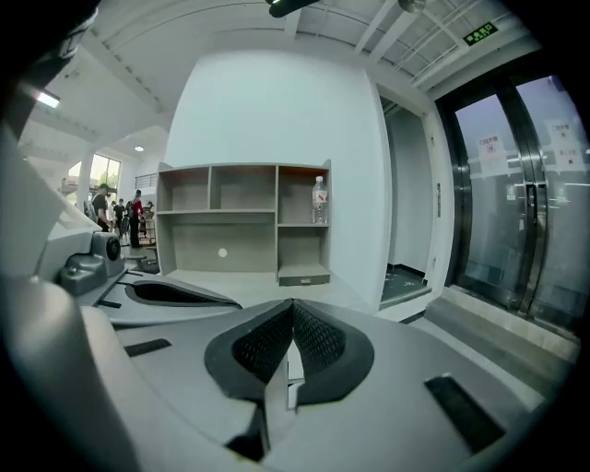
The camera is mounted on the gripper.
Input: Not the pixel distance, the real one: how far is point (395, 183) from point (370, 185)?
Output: 1441mm
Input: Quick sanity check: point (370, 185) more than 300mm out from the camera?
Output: Yep
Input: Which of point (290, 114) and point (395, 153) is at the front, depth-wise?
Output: Point (290, 114)
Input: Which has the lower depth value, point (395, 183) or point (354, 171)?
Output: Point (354, 171)
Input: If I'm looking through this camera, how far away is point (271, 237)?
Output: 740mm
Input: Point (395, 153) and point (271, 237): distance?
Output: 2245mm
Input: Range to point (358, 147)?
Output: 779mm
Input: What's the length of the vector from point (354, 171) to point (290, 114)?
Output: 529mm
